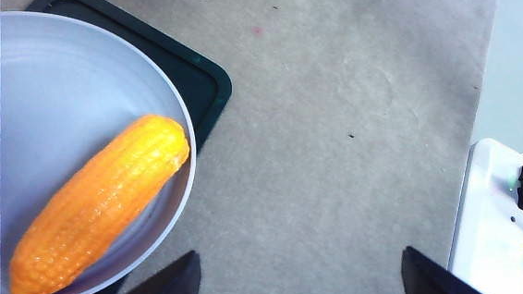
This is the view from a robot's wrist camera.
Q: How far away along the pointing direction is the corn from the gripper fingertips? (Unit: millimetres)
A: approximately 116mm
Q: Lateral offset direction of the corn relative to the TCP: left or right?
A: left
